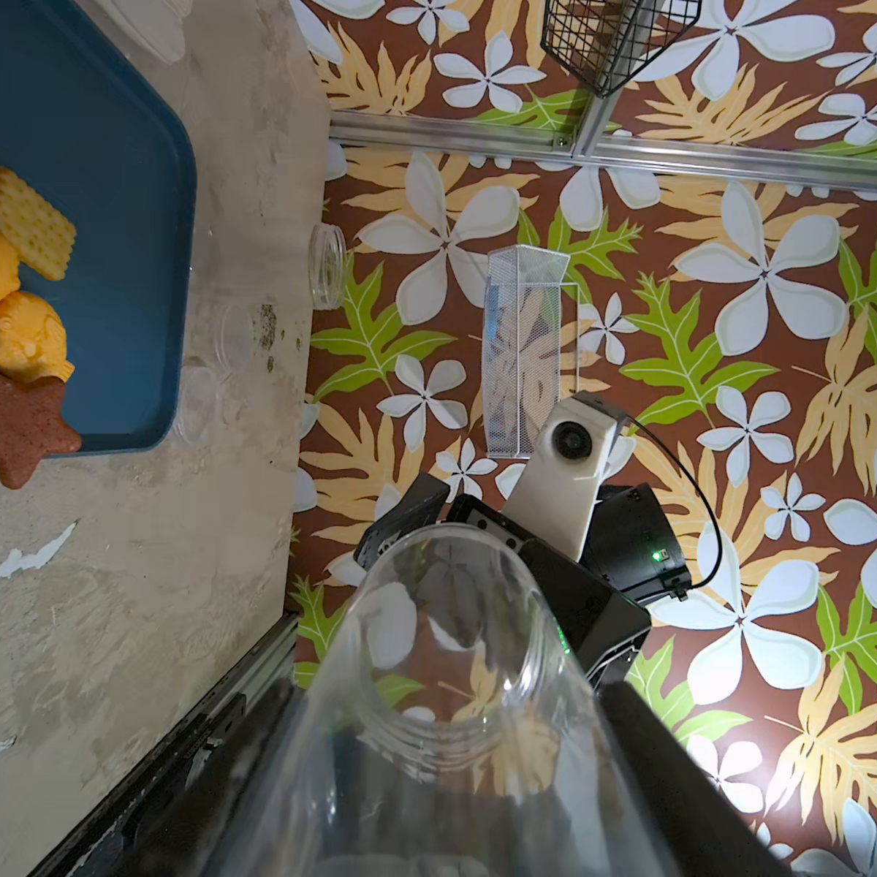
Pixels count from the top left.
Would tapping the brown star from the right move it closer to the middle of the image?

no

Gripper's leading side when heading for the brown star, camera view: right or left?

left

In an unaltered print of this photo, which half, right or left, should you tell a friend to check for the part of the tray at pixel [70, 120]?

left

